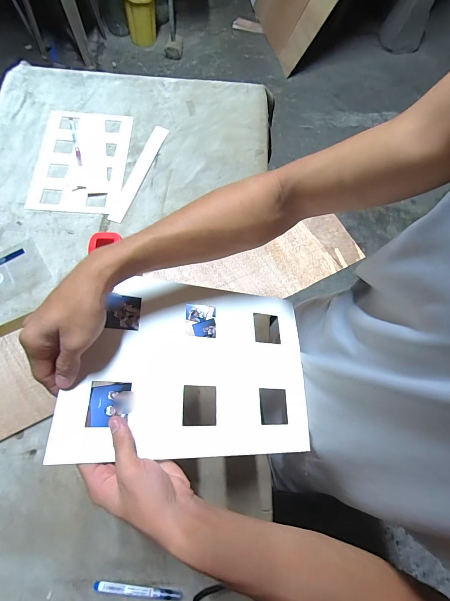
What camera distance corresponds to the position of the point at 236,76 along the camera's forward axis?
6.694 ft

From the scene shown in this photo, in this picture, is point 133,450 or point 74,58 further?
point 74,58

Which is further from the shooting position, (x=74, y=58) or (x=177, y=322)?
(x=74, y=58)

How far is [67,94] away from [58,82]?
4.5 cm

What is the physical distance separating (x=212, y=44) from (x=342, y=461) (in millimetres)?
2716

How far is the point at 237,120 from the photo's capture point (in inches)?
29.39

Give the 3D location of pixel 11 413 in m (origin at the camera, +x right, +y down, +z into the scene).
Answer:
(-0.386, 0.205, 0.510)

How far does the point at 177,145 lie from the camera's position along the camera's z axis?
718 millimetres

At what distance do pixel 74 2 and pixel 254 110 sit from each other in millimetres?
1832

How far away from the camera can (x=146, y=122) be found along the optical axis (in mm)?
740

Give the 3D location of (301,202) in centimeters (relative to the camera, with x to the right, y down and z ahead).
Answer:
(7.9, -10.1, 29.1)

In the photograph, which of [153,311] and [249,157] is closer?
[153,311]

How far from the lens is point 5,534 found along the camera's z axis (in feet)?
1.510

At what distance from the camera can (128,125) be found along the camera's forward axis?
742 millimetres

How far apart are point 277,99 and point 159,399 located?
2166 millimetres

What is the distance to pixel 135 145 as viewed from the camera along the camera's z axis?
28.41 inches

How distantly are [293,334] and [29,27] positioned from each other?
2681mm

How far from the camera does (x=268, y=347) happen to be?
0.388 meters

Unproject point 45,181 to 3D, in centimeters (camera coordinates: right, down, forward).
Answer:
(-42.7, -28.4, 67.1)

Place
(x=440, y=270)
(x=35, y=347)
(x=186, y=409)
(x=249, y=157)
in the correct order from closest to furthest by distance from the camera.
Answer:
(x=440, y=270) → (x=35, y=347) → (x=186, y=409) → (x=249, y=157)

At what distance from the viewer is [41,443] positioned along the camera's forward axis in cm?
50.2

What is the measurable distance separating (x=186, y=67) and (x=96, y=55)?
632 mm

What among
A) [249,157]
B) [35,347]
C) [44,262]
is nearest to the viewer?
[35,347]
